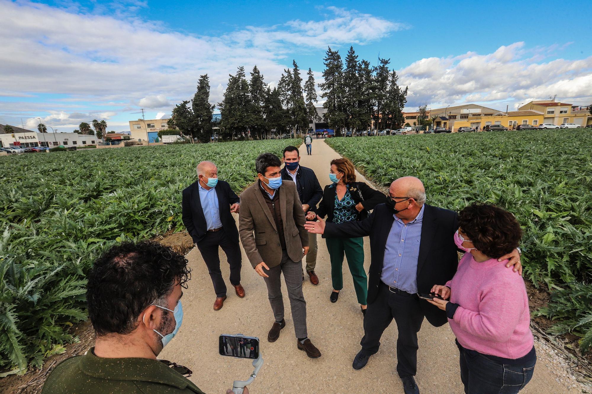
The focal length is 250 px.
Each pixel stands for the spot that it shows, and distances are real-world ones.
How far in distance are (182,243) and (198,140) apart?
6410 centimetres

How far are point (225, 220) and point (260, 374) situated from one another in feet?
6.64

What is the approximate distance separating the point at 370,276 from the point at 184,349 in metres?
2.46

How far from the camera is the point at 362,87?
182 ft

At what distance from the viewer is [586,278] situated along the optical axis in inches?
140

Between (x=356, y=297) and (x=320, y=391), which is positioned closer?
(x=320, y=391)

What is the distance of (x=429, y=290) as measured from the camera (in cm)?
221

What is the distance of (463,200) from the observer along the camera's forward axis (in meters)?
6.46

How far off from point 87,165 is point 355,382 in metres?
19.0

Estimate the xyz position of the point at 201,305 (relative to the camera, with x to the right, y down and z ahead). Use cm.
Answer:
(-146, 169, 395)

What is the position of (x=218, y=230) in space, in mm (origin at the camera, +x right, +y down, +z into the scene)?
(-1175, 502, 3850)

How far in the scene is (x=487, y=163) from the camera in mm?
11070

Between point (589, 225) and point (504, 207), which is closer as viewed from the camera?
point (589, 225)

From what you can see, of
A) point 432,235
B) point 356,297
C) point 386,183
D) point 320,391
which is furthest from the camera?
point 386,183

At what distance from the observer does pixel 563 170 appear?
883 cm

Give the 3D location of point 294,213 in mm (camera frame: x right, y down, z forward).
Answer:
(-13, 203, 3180)

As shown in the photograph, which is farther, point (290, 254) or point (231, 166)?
point (231, 166)

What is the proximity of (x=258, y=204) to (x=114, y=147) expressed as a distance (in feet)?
209

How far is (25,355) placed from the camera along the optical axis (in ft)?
9.14

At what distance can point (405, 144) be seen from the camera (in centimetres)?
2186

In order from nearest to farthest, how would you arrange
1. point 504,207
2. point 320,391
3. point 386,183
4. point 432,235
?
point 432,235, point 320,391, point 504,207, point 386,183

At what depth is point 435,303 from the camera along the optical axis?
1881mm

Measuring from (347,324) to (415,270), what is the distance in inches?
65.0
